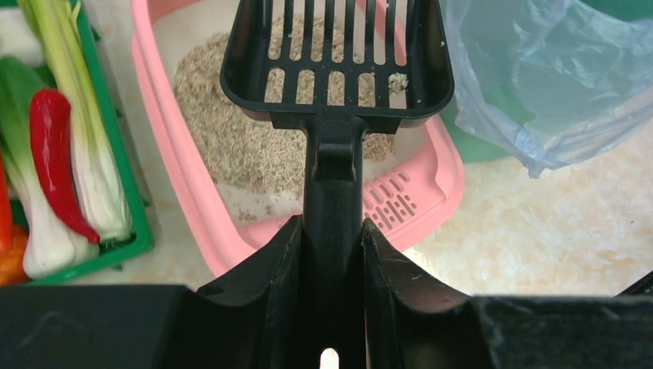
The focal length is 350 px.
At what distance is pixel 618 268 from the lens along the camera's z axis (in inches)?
16.97

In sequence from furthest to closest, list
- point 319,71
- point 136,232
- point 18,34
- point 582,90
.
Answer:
point 18,34 > point 136,232 > point 582,90 > point 319,71

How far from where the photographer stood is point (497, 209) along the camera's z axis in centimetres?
44.3

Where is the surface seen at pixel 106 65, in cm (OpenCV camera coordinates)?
(-29.1, -15.8, 45.5)

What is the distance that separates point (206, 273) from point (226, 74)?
0.294 m

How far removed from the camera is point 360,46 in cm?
18.0

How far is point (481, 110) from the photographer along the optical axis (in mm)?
282

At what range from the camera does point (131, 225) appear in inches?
14.13

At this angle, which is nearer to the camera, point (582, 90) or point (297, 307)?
point (297, 307)

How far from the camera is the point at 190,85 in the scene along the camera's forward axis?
43.6 centimetres

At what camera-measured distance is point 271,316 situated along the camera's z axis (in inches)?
2.72

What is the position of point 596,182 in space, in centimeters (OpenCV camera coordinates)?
(37.4, -0.3, 47.0)

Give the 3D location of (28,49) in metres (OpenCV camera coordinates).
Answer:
(-0.324, -0.147, 0.374)

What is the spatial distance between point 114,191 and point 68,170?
0.152 feet

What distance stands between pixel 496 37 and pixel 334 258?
21.9 cm

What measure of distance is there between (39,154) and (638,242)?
70.0 cm

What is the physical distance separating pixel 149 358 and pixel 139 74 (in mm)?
390

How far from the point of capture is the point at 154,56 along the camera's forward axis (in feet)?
0.984

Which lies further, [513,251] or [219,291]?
[513,251]

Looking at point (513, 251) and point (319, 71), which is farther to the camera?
point (513, 251)

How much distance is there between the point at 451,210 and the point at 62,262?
37.4 centimetres

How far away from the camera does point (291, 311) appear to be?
0.328 feet

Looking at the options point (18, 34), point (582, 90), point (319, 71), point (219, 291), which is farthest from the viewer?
point (18, 34)
